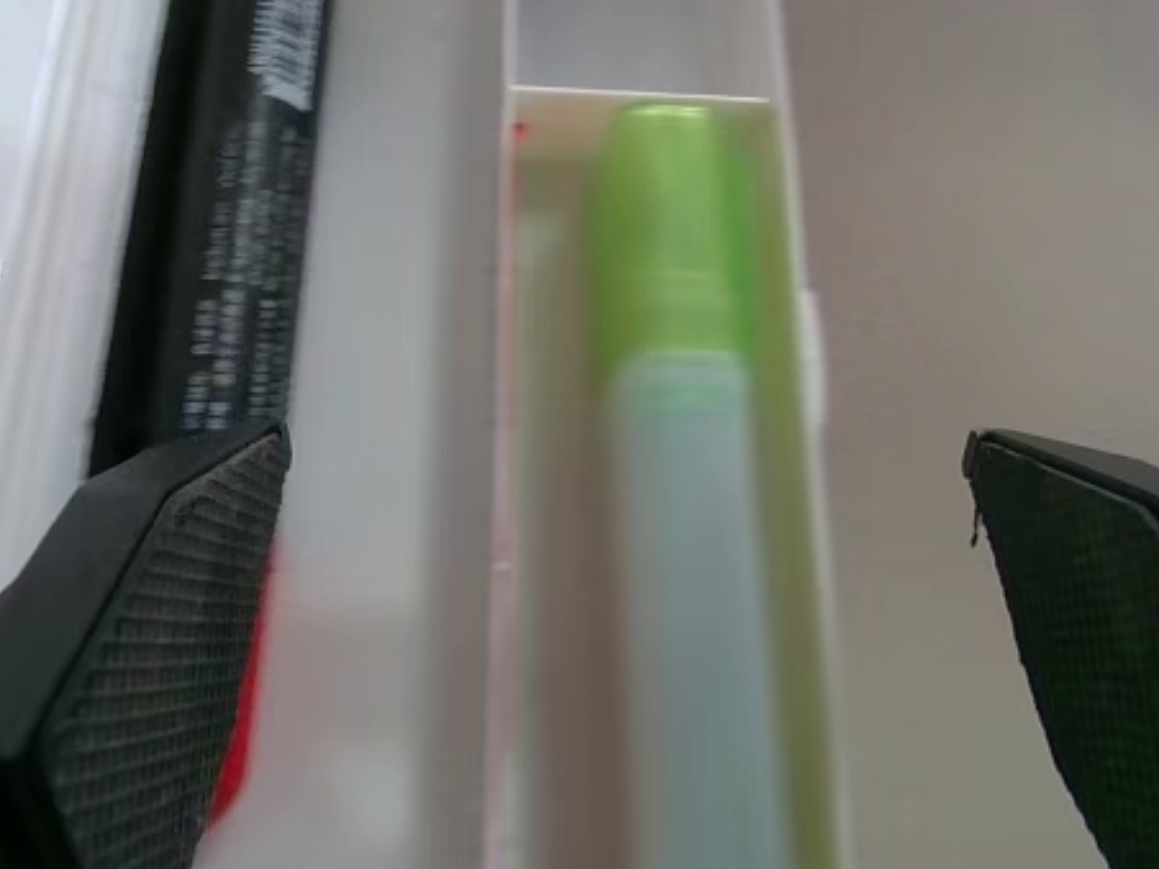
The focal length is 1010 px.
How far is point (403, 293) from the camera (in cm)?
15.0
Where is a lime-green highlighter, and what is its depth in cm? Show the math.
Location: (670, 214)
Edges: (619, 557), (760, 548)
Span in the image = √((760 − 619)² + (557 − 548)²) = 141 px
True span ≈ 1.9 cm
Depth = focal length × true span ÷ span in the image = 1010 × 1.9 ÷ 141 = 13.6 cm
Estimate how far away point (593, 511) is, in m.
0.144
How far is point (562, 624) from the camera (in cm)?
13.8
